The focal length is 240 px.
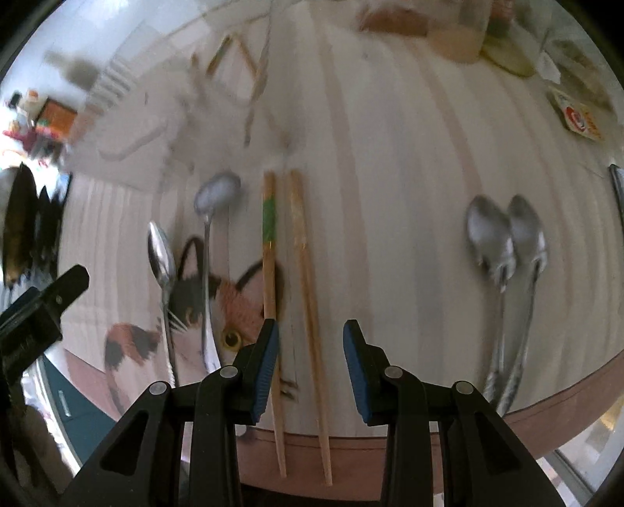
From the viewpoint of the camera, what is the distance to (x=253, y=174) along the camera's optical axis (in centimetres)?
16.2

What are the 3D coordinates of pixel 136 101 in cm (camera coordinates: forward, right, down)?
(23.1, -27.3, -25.4)

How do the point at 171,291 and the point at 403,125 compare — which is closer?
the point at 403,125

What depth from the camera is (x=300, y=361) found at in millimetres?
142

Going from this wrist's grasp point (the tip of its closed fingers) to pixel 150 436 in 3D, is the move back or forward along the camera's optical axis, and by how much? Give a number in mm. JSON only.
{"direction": "back", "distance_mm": 86}

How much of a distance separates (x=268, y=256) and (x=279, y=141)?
85 millimetres

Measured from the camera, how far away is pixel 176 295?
16.8 centimetres

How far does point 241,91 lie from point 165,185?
0.112 metres

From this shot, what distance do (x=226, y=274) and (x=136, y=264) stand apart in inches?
4.42

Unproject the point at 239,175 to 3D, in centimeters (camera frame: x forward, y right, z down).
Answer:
(16.4, -5.4, -6.7)

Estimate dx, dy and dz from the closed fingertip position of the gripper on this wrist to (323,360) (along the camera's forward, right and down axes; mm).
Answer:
(9, 6, 21)

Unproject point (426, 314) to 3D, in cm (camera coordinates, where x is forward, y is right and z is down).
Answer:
(12.7, 6.6, 2.8)

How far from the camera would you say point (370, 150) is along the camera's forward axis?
0.143 meters

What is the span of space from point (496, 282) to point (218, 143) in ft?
0.754

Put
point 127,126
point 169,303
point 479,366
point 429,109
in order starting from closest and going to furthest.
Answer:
point 479,366
point 429,109
point 169,303
point 127,126

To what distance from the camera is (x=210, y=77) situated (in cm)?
18.8

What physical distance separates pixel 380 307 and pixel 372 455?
10.6 cm

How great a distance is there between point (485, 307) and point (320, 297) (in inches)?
4.06

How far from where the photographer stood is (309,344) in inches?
5.51

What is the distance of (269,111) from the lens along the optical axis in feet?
0.538

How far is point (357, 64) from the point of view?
150mm

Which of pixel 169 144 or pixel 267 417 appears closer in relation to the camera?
pixel 267 417

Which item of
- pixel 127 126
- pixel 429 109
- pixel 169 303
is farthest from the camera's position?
pixel 127 126

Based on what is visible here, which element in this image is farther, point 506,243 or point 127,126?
point 127,126

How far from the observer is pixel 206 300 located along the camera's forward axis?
161 millimetres

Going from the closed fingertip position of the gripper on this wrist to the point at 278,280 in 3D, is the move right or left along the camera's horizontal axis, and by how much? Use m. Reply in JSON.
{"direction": "left", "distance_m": 0.023}

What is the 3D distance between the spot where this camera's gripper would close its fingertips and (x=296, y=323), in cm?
1.9
